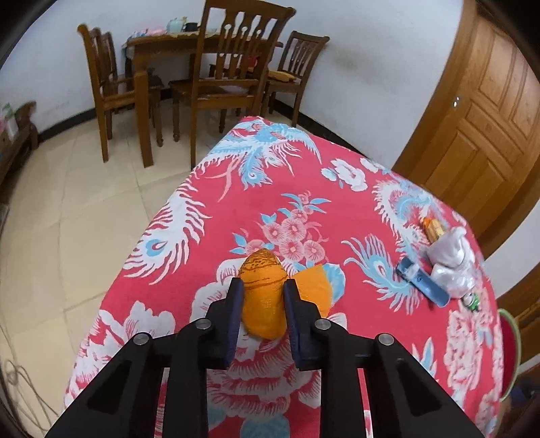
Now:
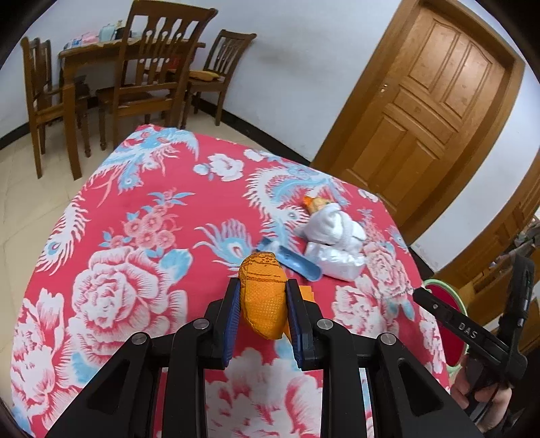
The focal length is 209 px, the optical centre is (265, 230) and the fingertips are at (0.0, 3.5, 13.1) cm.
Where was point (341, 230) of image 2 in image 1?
[463, 253]
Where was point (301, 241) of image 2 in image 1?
[426, 263]
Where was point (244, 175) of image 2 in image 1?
[368, 187]
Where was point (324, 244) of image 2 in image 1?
[447, 267]
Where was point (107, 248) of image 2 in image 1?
[243, 255]
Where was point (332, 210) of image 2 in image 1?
[460, 234]
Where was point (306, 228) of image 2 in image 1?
[431, 250]
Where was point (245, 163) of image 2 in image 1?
[365, 174]
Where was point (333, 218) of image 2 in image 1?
[459, 241]
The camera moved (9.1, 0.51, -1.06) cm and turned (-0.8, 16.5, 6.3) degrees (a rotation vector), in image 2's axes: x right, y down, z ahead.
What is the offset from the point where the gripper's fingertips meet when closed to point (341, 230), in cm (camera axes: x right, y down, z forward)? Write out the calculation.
Same point in image 1: (463, 253)
Lens distortion: too large to triangulate
Estimated depth ≈ 23.0 cm
Right of the camera ≈ 8.7 cm
Down from the camera ≈ 0.0 cm
From the fingertips = (right, down, depth) - fingertips = (8.7, 0.0, 23.0) - (0.0, 3.5, 13.1) = (8.7, -3.5, 9.9) cm
Between the fingers? no
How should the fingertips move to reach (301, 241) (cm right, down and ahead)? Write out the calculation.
Same point in image 1: (426, 263)
Lens distortion: too large to triangulate
Estimated depth ≈ 26.1 cm
Right of the camera = (x - centre x) × depth / focal length = (301 - 265) × 26.1 / 209 = 4.5 cm
Down from the camera = (y - centre y) × depth / focal length = (241 - 230) × 26.1 / 209 = 1.4 cm
From the fingertips = (right, down, depth) - fingertips = (4.5, 1.4, 26.1) - (0.0, 3.5, 13.1) = (4.5, -2.1, 13.0) cm
Between the fingers? no
